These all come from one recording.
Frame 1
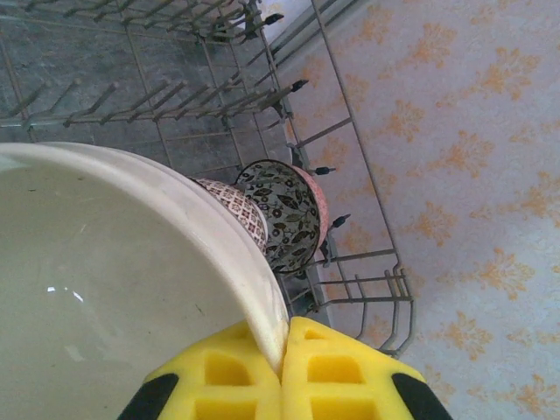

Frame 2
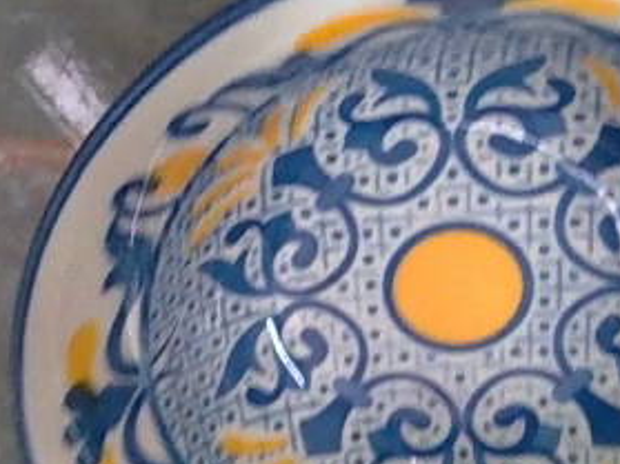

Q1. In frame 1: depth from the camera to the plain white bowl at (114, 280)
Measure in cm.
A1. 12.4 cm.

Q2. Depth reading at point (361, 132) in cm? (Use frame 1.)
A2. 50.3 cm.

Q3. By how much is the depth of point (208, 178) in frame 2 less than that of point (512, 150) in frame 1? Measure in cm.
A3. 24.0 cm.

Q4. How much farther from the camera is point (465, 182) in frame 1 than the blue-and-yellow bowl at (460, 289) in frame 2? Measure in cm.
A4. 25.8 cm.

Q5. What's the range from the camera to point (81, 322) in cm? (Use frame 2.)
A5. 12.1 cm.

